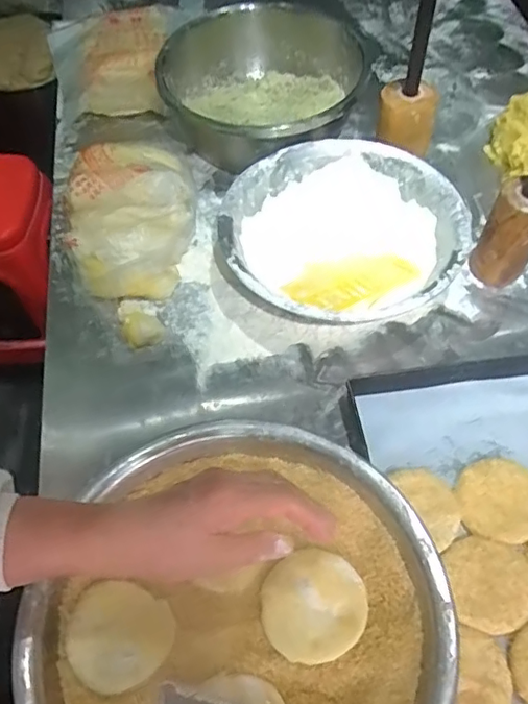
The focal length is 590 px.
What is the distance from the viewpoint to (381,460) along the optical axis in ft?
2.00

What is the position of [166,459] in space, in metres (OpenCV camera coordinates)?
(-0.088, 0.097, 0.530)

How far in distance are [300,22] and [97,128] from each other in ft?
1.12

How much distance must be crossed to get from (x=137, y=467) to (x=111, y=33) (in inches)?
29.65

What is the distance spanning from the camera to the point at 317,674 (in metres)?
0.46

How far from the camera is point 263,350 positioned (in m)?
0.69

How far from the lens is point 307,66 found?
0.96m

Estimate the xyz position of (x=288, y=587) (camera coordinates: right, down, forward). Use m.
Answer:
(0.020, 0.193, 0.478)

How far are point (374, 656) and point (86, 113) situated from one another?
847 millimetres

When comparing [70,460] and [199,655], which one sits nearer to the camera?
[199,655]

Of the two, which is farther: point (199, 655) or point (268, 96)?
point (268, 96)

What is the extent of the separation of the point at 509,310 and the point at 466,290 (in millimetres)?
55

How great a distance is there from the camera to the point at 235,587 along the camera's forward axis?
0.49 m

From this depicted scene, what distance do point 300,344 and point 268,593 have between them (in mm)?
299

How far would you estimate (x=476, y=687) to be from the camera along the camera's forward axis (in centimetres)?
48.7

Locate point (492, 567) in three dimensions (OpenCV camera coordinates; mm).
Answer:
(209, 198, 537)

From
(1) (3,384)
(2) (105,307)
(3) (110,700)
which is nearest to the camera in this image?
(3) (110,700)

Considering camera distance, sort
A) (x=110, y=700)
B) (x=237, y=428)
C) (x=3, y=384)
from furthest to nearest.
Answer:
(x=3, y=384), (x=237, y=428), (x=110, y=700)

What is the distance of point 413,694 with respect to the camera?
17.01 inches

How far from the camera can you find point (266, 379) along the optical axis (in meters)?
0.68

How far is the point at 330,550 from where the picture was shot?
50.5cm

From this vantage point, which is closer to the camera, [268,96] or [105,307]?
[105,307]

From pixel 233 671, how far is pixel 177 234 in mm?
515
